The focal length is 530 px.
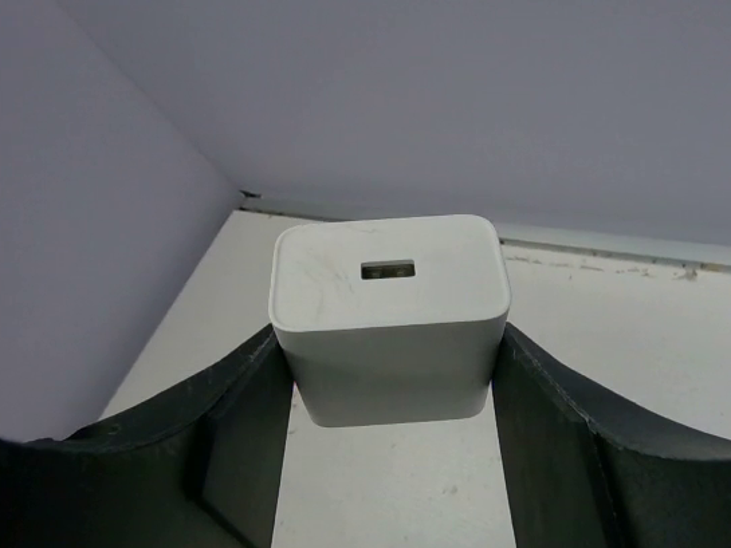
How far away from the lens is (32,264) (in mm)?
678

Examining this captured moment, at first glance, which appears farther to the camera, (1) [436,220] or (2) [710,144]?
(2) [710,144]

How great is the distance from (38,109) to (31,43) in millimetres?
74

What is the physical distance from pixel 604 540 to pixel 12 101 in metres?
0.758

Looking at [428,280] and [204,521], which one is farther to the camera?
[428,280]

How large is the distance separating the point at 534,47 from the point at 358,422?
330 millimetres

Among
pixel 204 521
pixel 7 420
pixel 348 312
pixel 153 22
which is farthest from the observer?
pixel 7 420

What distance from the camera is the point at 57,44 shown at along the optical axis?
658mm

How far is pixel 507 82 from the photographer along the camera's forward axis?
41.5cm

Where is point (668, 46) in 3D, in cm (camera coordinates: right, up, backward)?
(19.6, 14.8, -32.6)

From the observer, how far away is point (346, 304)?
118 millimetres

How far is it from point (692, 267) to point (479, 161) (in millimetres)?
222

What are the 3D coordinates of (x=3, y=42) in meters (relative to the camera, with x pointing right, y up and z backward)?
(-0.411, 0.264, -0.618)

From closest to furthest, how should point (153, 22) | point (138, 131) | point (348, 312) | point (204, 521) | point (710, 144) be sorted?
point (204, 521) → point (348, 312) → point (710, 144) → point (153, 22) → point (138, 131)

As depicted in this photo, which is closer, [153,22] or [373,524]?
[373,524]

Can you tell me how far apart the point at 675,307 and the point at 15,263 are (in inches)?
28.92

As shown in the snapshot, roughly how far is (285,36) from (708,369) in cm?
47.2

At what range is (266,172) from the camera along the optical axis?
76.8 centimetres

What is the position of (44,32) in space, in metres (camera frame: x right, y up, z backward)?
(-0.382, 0.289, -0.647)

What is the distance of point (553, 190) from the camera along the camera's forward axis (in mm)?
502

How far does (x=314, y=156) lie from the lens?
66.0 cm

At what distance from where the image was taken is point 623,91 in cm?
37.1

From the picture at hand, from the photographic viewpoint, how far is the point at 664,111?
1.208 ft
